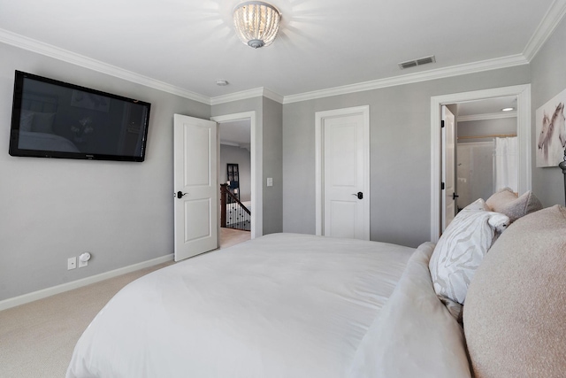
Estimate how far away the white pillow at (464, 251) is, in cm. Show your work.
Endpoints: (487, 208), (437, 295)
True size: about 36.7 cm
Size in pixels = sqrt((487 - 437)^2 + (295 - 208)^2) = 100 px
Focal length: about 280 px
Distance from the camera = focal length * true size / size in pixels = 280 * 36.7 / 100 = 102.8 cm
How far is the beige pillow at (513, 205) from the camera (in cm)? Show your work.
Endpoints: (491, 210), (532, 191)
True size: about 18.7 cm
Size in pixels = sqrt((532 - 491)^2 + (210 - 191)^2) = 45 px
Distance from the camera = focal length * true size / size in pixels = 280 * 18.7 / 45 = 116.4 cm
